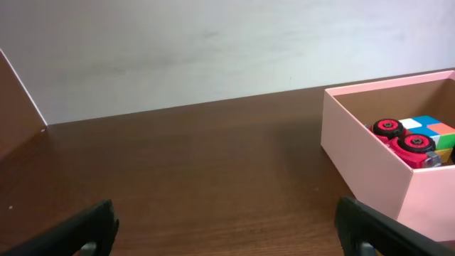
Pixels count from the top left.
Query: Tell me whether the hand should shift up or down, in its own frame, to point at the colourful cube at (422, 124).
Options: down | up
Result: down
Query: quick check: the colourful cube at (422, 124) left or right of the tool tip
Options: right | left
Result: right
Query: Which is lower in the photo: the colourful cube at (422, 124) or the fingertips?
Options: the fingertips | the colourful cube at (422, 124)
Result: the fingertips
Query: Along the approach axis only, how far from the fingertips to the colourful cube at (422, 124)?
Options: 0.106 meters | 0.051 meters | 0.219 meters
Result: 0.219 meters
